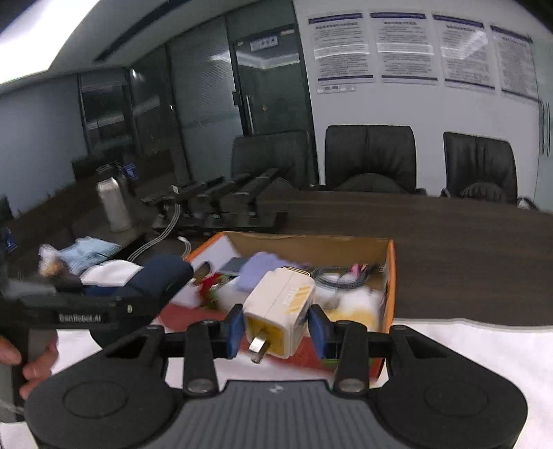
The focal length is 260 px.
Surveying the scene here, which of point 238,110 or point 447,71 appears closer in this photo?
point 447,71

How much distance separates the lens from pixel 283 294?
13.5cm

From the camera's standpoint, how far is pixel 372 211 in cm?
67.2

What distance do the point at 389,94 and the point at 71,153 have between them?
4147 mm

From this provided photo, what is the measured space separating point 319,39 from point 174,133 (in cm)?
243.1

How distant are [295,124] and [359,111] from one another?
2.467ft

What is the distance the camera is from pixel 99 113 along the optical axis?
2.868 meters

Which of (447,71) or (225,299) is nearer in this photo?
(225,299)

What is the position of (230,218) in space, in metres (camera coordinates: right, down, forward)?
(-0.121, -0.076, 0.637)

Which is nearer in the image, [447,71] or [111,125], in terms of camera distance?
[447,71]

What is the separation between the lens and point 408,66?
71.06 inches

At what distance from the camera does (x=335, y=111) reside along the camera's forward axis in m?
2.388

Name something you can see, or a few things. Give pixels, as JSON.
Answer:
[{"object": "lilac cloth", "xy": [263, 268]}]

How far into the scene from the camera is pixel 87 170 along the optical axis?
5.163 feet

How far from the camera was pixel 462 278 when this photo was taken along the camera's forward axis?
37.2cm

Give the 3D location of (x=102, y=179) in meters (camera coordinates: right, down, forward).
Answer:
(-0.676, -0.265, 0.793)

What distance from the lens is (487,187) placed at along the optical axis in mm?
1024

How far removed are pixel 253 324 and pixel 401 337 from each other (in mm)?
73
